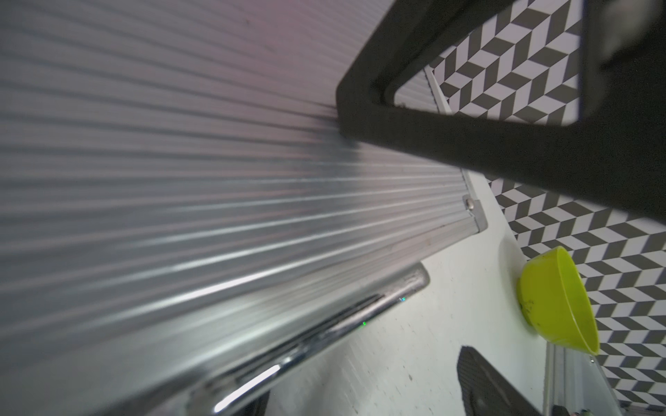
1. Give me the depth of the point at (556,115). In cm, please. Reply in plain English.
I'd say 33.1 cm.
2. Where along the depth axis is the point at (390,378), counting from the camera, in cm? Reply in plain English.
Looks like 13.6 cm.
3. What's the camera's distance to the point at (493,345), in cm? Reply in plain English.
It's 22.3 cm away.
